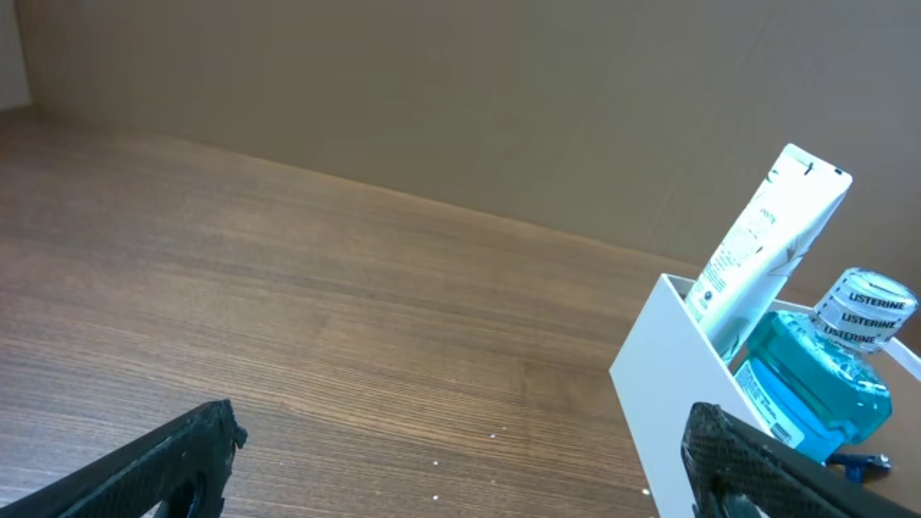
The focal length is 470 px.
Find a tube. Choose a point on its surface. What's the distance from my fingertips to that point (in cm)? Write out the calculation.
Where the fingertips would meet: at (456, 425), depth: about 9.5 cm
Tube: at (779, 225), depth: about 28.2 cm
Ahead = object depth - fingertip depth = 28.2 - 9.5 = 18.7 cm
Right of the fingertips: about 19.4 cm
Down from the fingertips: about -5.5 cm
Straight-line distance = sqrt(ahead^2 + right^2 + down^2) = sqrt(18.7^2 + 19.4^2 + (-5.5)^2) = 27.5 cm
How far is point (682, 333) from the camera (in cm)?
31.0
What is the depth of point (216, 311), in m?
0.350
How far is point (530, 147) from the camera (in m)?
0.573
